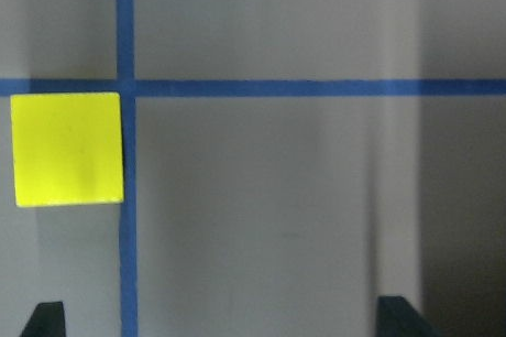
<question>In order to align with the block at (66, 136), should the arm translate left or right?</question>
<answer>Left.</answer>
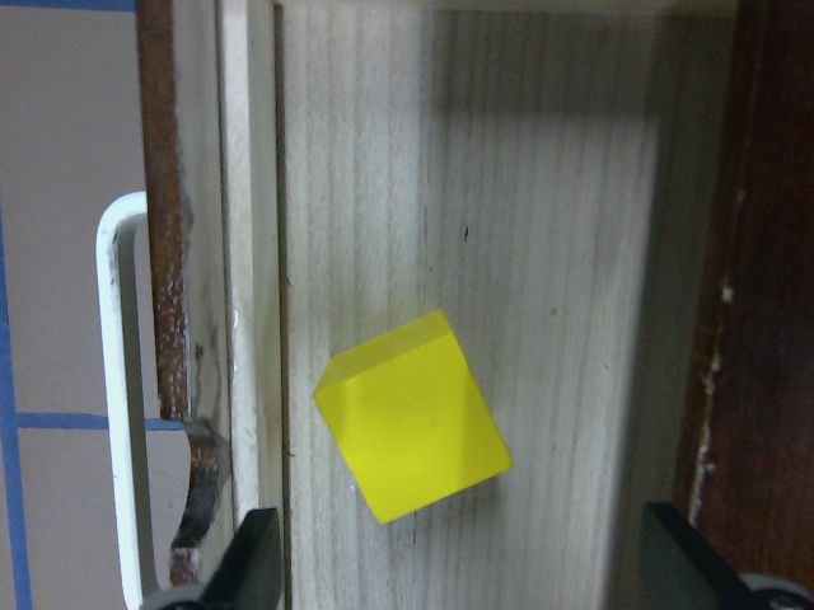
<question>In order to align with the white handle at (120, 221), should the arm translate left or right?</question>
<answer>Left.</answer>
